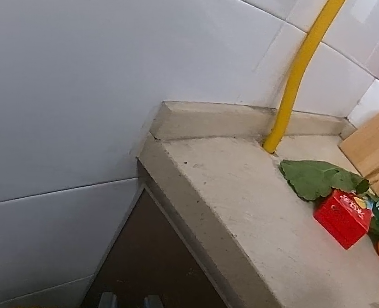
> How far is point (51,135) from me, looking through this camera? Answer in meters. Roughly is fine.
Approximately 0.29 m.
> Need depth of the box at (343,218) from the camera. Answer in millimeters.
Roughly 389 mm from the viewpoint.
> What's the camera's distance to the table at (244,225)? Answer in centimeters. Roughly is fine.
32 cm, roughly.
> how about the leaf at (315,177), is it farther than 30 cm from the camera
Yes.
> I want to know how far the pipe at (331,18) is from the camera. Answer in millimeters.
397 mm.
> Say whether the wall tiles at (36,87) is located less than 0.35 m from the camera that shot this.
Yes.
